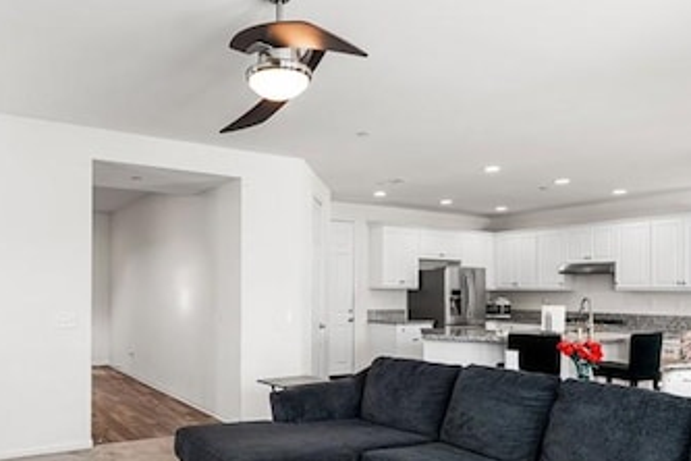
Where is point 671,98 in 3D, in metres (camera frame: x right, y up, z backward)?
(2.19, 0.88, -4.50)

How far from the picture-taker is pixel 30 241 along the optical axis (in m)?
4.34

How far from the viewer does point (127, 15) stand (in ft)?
9.39

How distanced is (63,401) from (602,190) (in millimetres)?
6982

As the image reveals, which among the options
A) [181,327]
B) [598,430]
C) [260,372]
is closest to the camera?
[598,430]

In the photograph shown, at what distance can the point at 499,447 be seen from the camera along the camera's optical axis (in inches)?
120

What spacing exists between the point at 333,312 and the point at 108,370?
3659 millimetres

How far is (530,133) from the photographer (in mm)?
5301

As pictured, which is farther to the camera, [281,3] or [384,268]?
[384,268]

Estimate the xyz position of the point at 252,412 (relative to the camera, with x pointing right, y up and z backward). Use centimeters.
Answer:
(-92, -177, -533)

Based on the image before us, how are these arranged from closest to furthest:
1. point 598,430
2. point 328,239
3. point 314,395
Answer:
point 598,430, point 314,395, point 328,239

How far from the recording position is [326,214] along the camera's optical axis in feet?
23.6

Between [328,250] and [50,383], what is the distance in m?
4.69

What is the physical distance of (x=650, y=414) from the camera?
265 centimetres

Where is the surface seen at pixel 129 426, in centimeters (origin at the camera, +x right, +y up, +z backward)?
(-211, -192, -518)

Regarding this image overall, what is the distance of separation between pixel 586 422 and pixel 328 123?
2.93 metres

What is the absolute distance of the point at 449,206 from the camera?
31.3 ft

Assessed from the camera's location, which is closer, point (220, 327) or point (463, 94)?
point (463, 94)

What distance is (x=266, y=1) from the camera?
278cm

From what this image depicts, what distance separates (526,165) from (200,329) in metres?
3.90

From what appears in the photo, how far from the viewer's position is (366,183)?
24.3 ft

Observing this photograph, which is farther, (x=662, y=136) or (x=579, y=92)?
(x=662, y=136)

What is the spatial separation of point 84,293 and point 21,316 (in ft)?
1.73
